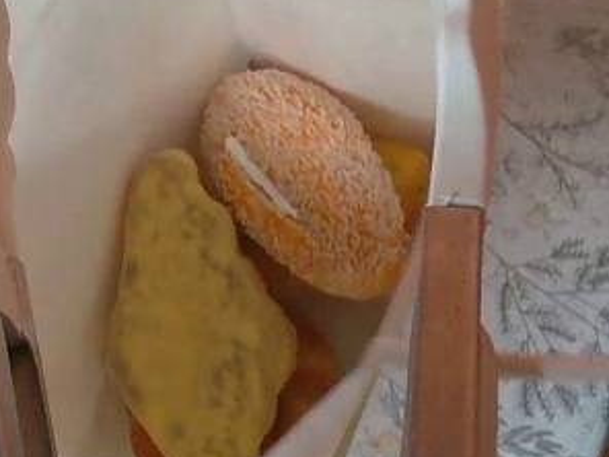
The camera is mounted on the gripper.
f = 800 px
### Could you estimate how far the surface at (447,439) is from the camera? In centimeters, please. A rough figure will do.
I'd estimate 8 centimeters.

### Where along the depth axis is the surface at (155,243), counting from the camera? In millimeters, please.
About 293 millimeters.

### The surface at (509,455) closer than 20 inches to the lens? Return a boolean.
True

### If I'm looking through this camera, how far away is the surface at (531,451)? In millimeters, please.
It's roughly 374 millimeters from the lens.

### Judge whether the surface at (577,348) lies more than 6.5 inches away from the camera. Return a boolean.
True

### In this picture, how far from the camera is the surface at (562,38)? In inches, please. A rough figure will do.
Maybe 17 inches.

